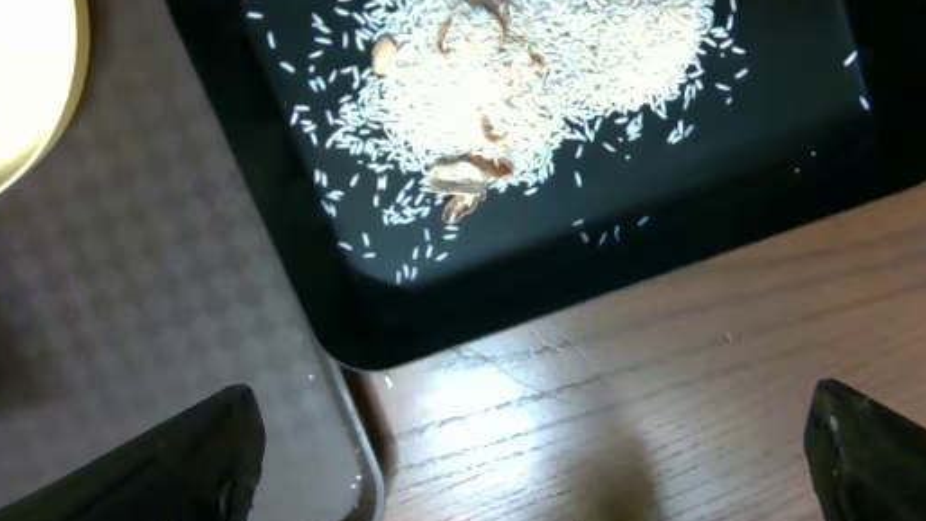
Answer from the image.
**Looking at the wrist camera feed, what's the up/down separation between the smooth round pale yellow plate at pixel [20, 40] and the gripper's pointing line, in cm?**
up 3.8

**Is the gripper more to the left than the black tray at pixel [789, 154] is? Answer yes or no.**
Yes

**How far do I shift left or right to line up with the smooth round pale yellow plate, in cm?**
left 22.2

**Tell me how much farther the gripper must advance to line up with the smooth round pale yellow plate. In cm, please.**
19.1

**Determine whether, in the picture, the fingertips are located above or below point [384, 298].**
Below

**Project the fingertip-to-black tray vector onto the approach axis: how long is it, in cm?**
18.2

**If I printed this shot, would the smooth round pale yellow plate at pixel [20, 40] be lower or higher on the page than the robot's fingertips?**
Higher

